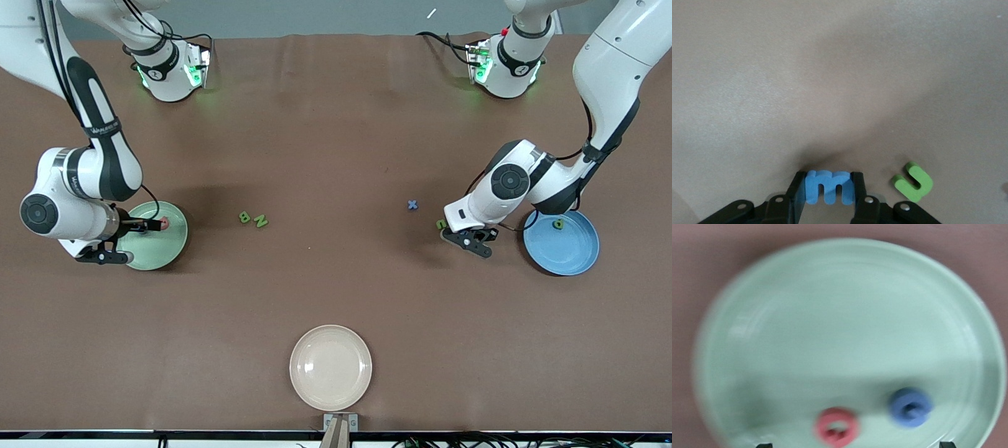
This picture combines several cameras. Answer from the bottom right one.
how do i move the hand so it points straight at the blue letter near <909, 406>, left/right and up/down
3.7 centimetres to the right / 0.9 centimetres up
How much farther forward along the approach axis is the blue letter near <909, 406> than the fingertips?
4.6 centimetres
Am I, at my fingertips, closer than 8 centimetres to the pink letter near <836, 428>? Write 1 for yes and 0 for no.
1
